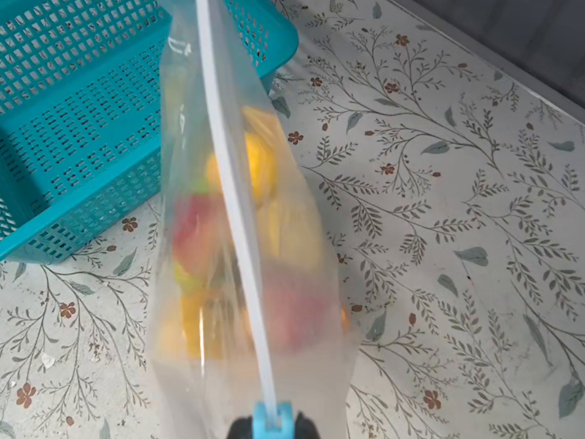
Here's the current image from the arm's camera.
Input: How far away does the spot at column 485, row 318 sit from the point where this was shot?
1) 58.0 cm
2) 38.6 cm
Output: 2
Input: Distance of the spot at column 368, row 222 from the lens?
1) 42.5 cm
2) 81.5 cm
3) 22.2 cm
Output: 1
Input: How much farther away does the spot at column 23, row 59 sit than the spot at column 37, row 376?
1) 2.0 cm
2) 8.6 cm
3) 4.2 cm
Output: 2
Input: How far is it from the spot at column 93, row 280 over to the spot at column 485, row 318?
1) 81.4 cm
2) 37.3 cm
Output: 2
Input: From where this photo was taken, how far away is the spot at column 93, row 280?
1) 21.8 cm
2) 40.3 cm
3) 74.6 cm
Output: 2
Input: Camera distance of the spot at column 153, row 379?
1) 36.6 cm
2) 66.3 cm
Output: 1
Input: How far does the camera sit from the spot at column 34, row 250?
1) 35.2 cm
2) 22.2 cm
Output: 1
